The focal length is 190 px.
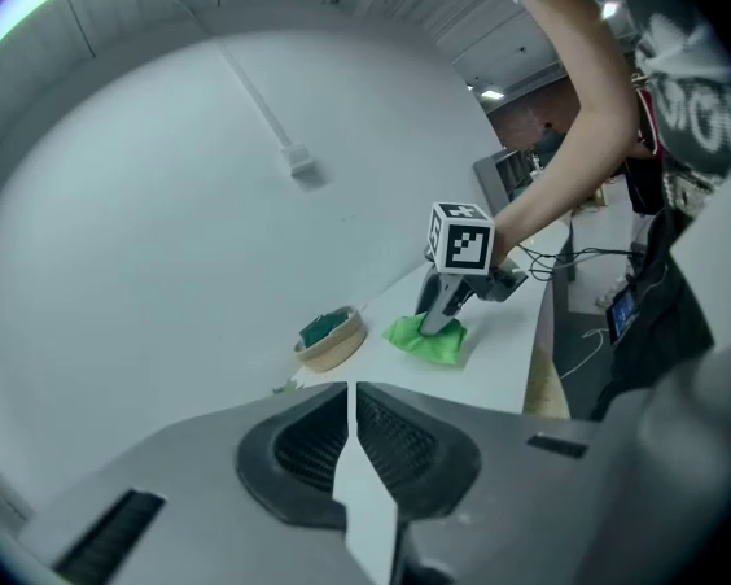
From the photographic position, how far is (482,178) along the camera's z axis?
3.591ft

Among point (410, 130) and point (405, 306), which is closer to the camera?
point (405, 306)

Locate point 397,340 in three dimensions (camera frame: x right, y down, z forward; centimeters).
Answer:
(5.4, 8.1, 32.7)

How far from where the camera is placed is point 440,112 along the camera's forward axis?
37.35 inches

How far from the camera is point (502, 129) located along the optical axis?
330.9 centimetres

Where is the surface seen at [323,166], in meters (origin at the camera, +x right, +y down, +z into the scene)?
(-0.148, -0.460, 0.624)

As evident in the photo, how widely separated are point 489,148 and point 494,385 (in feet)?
6.034

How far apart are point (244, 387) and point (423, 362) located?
55.5 centimetres

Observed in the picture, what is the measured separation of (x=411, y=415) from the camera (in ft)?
0.217

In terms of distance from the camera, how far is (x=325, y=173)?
63.0 cm

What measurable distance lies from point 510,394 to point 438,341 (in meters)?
0.135

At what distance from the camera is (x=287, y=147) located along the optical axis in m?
0.523

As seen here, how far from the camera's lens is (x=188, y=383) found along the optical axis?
444mm

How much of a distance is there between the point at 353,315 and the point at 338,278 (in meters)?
0.194

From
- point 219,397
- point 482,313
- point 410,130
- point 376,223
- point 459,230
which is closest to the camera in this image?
point 459,230

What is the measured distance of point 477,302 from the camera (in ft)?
1.439

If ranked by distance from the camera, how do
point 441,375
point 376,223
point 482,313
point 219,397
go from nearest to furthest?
1. point 441,375
2. point 482,313
3. point 219,397
4. point 376,223

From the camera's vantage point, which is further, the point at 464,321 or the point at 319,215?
the point at 319,215

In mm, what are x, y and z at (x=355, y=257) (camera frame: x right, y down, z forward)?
(-35, -128, 706)

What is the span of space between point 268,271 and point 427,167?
89.9cm

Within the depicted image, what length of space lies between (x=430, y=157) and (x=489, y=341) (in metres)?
0.987

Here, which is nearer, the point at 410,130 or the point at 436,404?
the point at 436,404

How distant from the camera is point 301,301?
618mm
